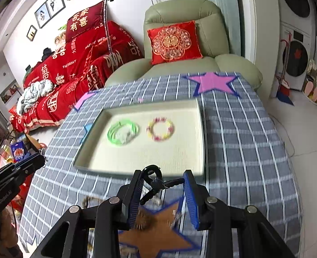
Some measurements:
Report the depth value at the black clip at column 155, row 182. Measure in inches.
The camera sees the black clip at column 155, row 182 at a depth of 4.4 in.

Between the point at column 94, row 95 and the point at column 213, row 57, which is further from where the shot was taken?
In terms of distance to the camera, between the point at column 213, row 57 and the point at column 94, row 95 the larger belongs to the point at column 213, row 57.

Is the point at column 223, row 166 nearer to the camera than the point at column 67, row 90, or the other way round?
Of the two, the point at column 67, row 90 and the point at column 223, row 166, the one nearest the camera is the point at column 223, row 166.

